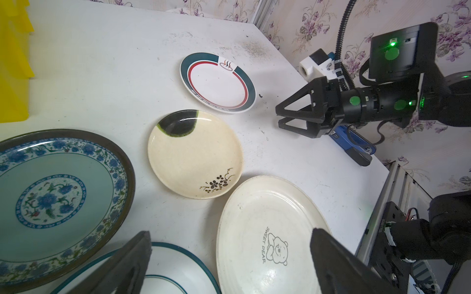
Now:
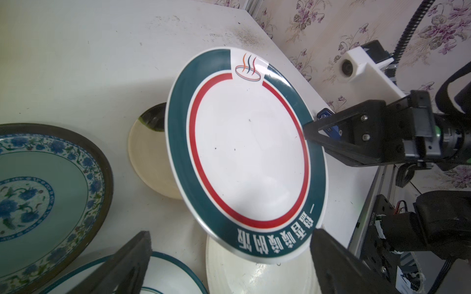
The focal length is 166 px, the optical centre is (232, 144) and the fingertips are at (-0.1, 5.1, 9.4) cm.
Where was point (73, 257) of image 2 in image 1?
[101, 244]
